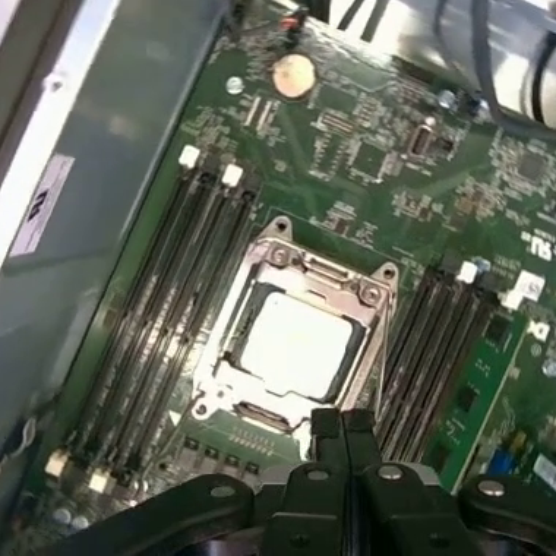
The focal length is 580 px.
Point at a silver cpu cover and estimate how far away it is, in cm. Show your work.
Location: (296, 343)
Edges: (261, 423), (330, 261)
Apparent size = sqrt((330 - 261)^2 + (423 - 261)^2) = 176 px
Physical size: about 8.2 cm
Depth = focal length * physical size / apparent size = 580 * 8.2 / 176 = 27.0 cm
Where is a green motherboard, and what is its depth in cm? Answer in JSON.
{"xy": [344, 147], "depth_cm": 27.6}
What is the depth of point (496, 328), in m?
0.262
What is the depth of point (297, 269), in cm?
26.8
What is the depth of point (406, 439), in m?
0.275
